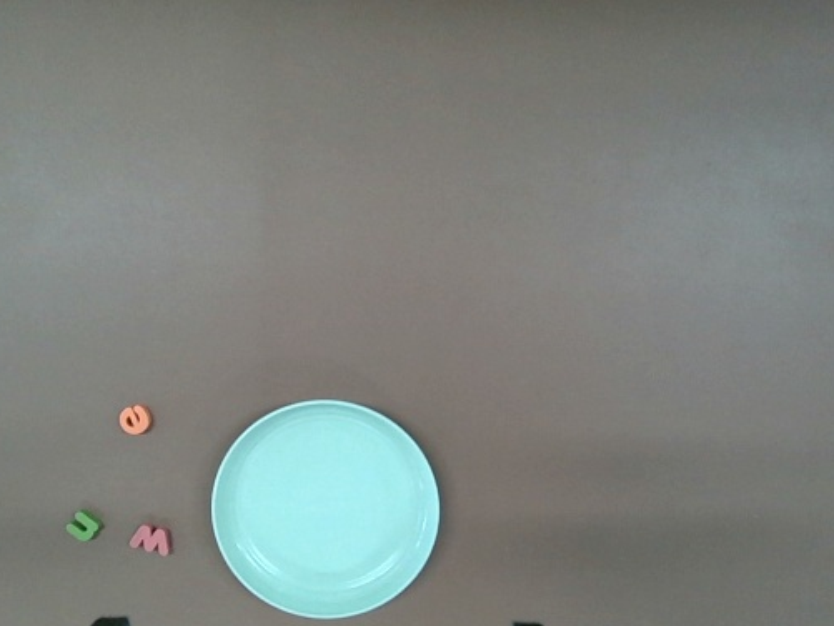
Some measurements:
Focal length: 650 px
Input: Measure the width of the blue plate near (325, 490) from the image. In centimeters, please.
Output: ~19.9 centimeters
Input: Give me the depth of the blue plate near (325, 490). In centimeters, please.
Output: ~58.0 centimeters
